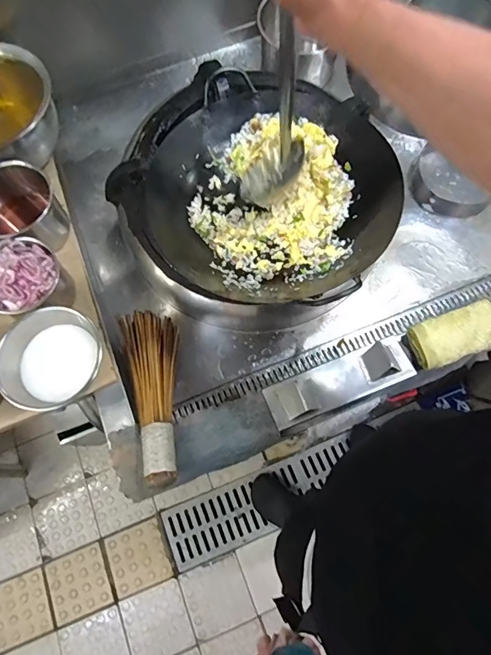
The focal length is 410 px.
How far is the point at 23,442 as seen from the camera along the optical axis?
1.387 m

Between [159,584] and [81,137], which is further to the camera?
[159,584]

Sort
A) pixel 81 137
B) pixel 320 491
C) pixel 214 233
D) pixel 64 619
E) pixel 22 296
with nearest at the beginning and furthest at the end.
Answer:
1. pixel 320 491
2. pixel 22 296
3. pixel 214 233
4. pixel 81 137
5. pixel 64 619

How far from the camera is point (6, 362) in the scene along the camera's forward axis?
0.649 meters

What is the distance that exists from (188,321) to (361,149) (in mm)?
456

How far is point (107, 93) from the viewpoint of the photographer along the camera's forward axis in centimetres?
97.8

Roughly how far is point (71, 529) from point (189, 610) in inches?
17.92

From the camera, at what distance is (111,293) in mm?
812

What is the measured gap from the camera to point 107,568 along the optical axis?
4.228 ft

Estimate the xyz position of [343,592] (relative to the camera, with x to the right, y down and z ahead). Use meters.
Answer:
(0.125, 0.339, 0.520)

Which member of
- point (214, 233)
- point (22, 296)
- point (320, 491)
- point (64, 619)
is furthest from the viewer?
point (64, 619)

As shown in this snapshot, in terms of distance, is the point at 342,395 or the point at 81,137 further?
the point at 81,137

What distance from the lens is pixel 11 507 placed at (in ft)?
4.454

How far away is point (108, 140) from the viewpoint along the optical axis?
0.953 metres

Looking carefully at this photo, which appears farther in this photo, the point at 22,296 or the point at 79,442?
the point at 79,442

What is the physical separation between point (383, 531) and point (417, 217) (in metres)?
0.624

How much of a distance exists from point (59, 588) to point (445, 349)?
1.349 m

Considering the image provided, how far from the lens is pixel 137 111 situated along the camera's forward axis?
3.151 ft

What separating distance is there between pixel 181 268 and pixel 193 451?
30.2 centimetres

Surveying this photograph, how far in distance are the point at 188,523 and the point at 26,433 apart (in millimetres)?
626

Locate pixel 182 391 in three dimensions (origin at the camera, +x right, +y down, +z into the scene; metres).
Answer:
(-0.119, 0.120, 0.768)

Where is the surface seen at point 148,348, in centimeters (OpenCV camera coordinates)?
(-16.9, 3.7, 71.1)

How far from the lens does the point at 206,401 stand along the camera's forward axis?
0.760 m
